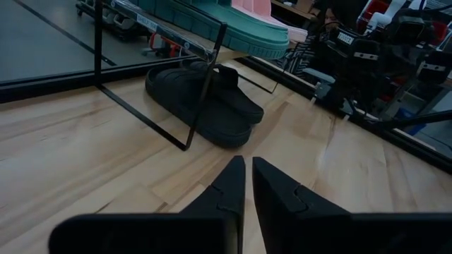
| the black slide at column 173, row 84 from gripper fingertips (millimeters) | 328 |
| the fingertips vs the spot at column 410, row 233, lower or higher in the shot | higher |
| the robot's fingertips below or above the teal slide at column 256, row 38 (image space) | below |
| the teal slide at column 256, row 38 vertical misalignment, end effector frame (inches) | up: 2.5 |
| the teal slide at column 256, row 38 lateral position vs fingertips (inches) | right: 1.0 |
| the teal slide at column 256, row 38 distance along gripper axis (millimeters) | 203 |
